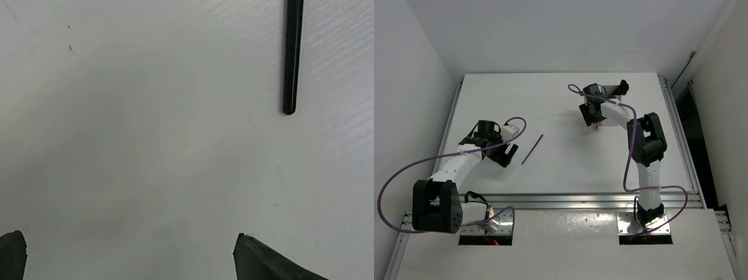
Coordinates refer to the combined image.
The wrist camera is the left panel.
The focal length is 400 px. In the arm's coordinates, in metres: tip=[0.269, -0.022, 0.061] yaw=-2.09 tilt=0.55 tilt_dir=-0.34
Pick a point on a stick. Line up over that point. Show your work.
Stick: pixel (292, 28)
Going straight down, the gripper lands at: (145, 193)
Error right in the picture ~ 0.063 m
Error up in the picture ~ 0.077 m
Picture right, in the arm's axes = (cos(yaw), sin(yaw)) = (cos(-2.09), sin(-2.09)) = (-0.496, -0.868)
Picture up, in the arm's axes = (-sin(yaw), cos(yaw)) = (0.868, -0.496)
Move = error right * picture right + error up * picture up = 0.063 * (-0.496, -0.868) + 0.077 * (0.868, -0.496) = (0.036, -0.093) m
Goal = tip + move = (0.269, -0.022) + (0.036, -0.093) = (0.305, -0.115) m
Distance to move = sqrt(0.036**2 + (-0.093)**2) = 0.100 m
Lined up before moving (within 0.02 m)? 0.100 >= 0.02, so no
